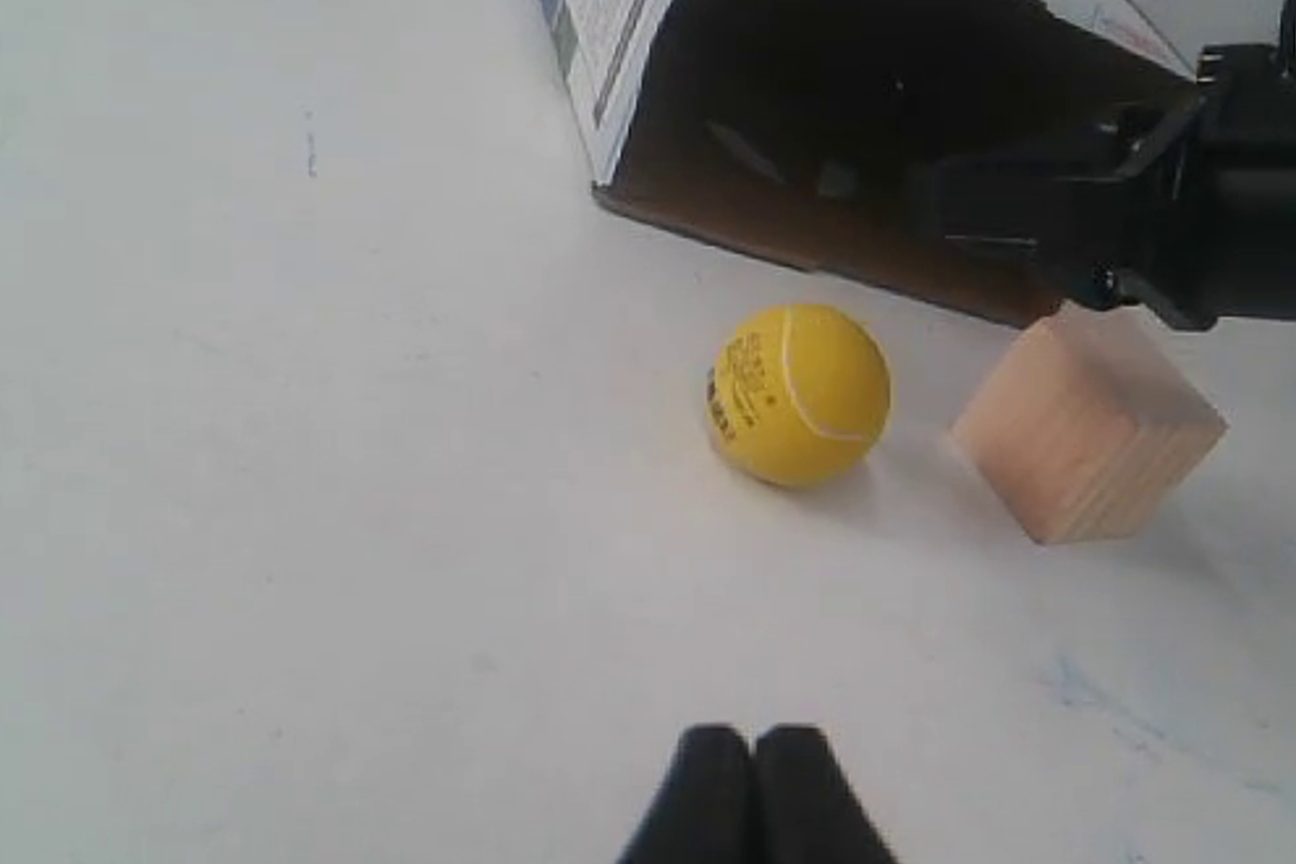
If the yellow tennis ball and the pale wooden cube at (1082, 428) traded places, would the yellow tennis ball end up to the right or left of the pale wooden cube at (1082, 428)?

right

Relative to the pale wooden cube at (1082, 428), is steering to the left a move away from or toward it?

away from

